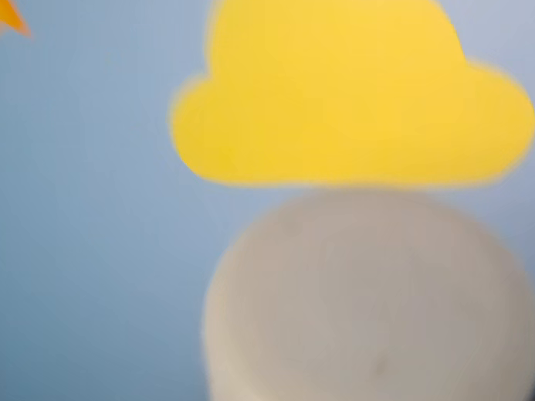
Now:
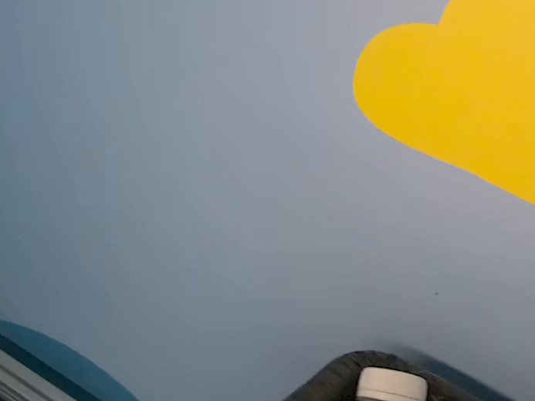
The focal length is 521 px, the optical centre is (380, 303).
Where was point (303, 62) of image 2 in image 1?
[138, 156]
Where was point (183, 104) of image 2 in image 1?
[78, 232]
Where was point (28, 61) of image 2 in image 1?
out of view
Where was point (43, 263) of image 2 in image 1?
out of view
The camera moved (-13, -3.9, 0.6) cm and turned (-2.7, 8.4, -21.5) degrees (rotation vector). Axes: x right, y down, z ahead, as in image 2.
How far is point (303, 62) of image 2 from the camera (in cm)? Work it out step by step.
In image 1: (138, 156)
Lens distortion: small, but non-square pixels can throw off triangulation
Depth by eye: about 35.0 cm
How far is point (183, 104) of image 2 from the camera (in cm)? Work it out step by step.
In image 1: (78, 232)
Lens distortion: small, but non-square pixels can throw off triangulation
Depth by eye: about 40.0 cm
